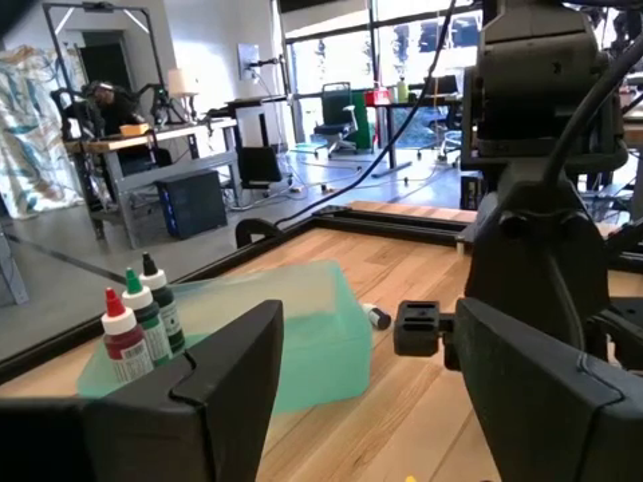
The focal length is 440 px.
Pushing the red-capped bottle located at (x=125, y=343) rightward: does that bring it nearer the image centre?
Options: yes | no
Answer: yes
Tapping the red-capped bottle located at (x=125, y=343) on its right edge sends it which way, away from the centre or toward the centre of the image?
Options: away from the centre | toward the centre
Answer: away from the centre
